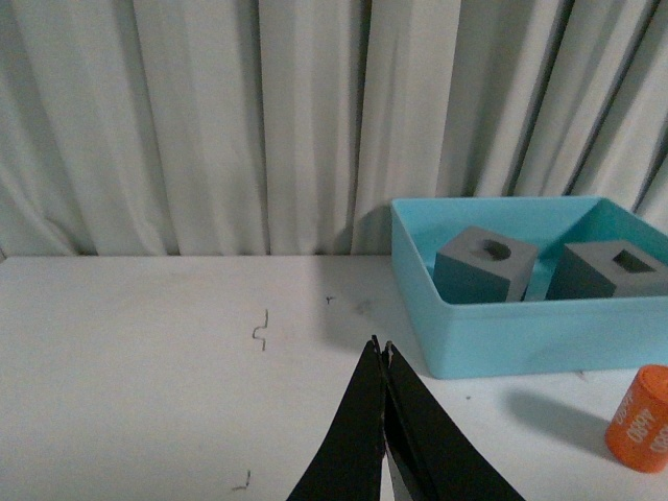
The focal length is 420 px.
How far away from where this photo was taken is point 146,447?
1.196 feet

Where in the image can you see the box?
[523, 335]

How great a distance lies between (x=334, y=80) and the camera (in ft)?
1.594

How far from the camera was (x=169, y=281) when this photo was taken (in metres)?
0.571

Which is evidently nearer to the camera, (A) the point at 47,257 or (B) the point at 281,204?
(B) the point at 281,204

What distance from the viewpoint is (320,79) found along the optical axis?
0.483 metres

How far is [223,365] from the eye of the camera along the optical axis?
446 millimetres

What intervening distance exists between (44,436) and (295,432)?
22.7 centimetres

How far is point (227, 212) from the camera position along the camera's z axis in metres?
0.582

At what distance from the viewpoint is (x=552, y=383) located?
42.9 cm

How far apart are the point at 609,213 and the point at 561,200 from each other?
0.211 ft

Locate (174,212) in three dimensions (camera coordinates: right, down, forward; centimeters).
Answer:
(-22.0, -6.2, 57.5)

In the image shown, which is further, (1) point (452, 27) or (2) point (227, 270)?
(2) point (227, 270)

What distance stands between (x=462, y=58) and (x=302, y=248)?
328mm

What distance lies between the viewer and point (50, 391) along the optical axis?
0.415 m

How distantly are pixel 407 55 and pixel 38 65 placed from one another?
1.351ft

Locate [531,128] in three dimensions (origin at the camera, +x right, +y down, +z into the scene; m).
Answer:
(0.261, -0.169, 0.545)

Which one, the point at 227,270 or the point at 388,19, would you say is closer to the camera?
the point at 388,19
